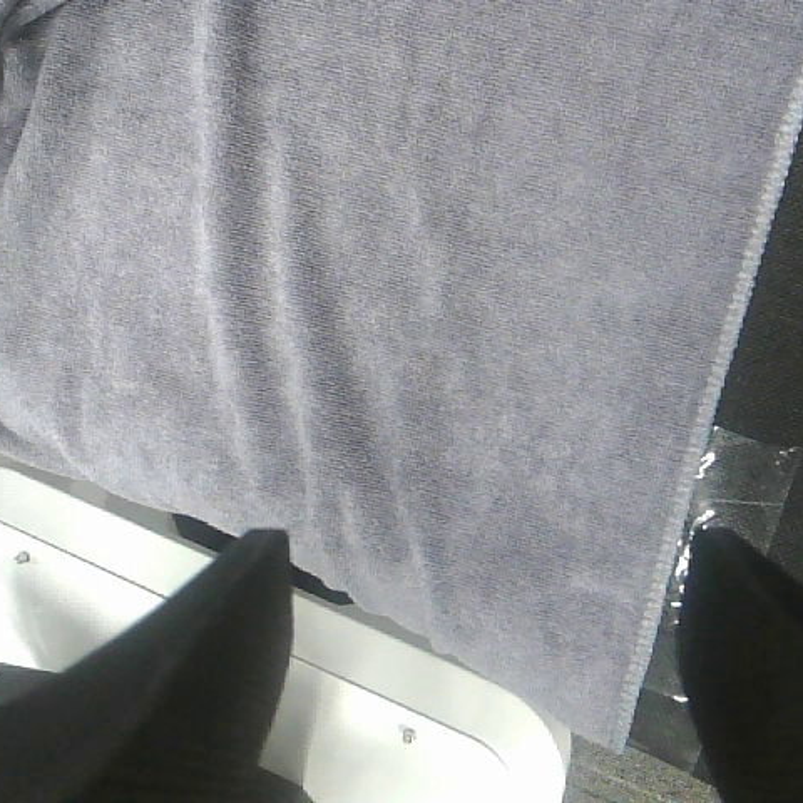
Prompt: Quick one: is the towel at (368, 253) leftward of the tool tip?
Response: Yep

Prompt: how far is the towel at (368, 253) in front of gripper along the direction its pointing
Measure in inches. Number only.
Response: 7.2

Prompt: Estimate the vertical offset, in the gripper's frame, from the end-effector axis to the towel at (368, 253). Measure in inches. Number only. Positive means up.
Response: +0.3

